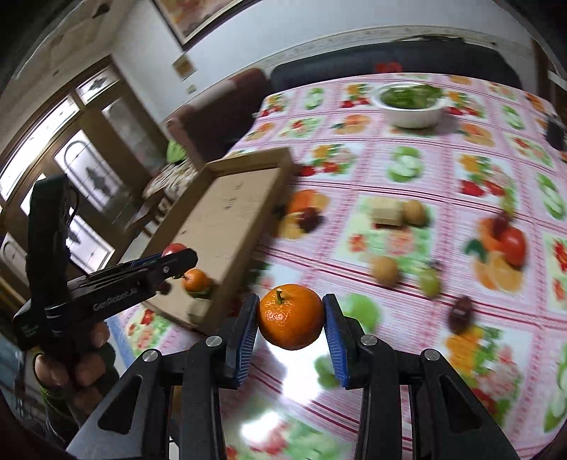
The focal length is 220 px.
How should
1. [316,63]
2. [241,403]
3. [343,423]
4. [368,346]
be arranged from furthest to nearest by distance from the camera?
1. [316,63]
2. [241,403]
3. [343,423]
4. [368,346]

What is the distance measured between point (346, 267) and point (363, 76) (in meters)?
0.501

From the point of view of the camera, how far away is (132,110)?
6.876ft

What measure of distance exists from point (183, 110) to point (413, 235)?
1.449 metres

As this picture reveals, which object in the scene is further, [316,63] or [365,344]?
[316,63]

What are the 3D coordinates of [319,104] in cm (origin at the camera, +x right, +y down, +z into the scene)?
(7.3, -34.1, 45.3)

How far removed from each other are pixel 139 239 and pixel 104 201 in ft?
2.535

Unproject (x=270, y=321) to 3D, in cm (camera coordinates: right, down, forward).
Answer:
(-0.9, 3.7, 9.8)

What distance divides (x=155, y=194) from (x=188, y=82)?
1.440m

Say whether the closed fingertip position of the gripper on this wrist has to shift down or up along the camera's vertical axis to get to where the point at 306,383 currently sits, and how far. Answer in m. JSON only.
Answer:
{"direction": "down", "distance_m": 0.077}

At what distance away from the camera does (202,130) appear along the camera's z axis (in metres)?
1.217

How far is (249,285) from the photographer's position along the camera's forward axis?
0.783ft

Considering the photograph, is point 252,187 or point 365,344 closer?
point 365,344

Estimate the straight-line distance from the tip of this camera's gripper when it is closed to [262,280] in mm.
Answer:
110

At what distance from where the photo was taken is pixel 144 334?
0.797 ft

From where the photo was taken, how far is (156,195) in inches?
63.97

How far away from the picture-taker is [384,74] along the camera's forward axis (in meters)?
0.380

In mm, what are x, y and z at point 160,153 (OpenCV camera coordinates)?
(-1983, -1390, 2723)

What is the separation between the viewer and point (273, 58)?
1.364 metres

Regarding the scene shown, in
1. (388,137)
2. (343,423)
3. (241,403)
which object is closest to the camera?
(343,423)

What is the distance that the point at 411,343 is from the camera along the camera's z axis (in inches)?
5.48

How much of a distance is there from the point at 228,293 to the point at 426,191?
25.5 cm

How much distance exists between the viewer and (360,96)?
1.313ft

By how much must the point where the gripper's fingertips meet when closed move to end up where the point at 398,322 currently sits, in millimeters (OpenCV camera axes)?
(89, 28, 25)

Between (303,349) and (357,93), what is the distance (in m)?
0.521

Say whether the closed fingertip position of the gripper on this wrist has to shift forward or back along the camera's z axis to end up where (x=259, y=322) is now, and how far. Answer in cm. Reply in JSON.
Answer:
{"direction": "back", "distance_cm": 2.7}

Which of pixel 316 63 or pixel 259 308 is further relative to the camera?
pixel 316 63
